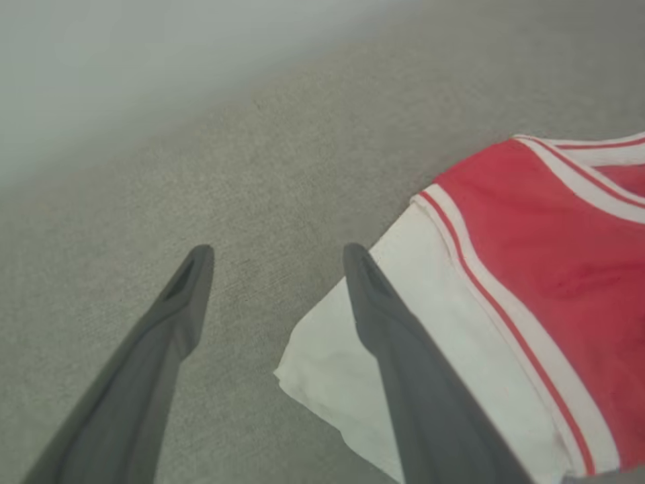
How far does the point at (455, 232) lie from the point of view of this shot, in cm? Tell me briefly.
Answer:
Estimated at 20.3 centimetres.
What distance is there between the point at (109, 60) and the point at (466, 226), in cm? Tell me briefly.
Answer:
roughly 36.5 centimetres
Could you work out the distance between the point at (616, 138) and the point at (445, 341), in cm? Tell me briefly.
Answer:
About 19.2 centimetres.
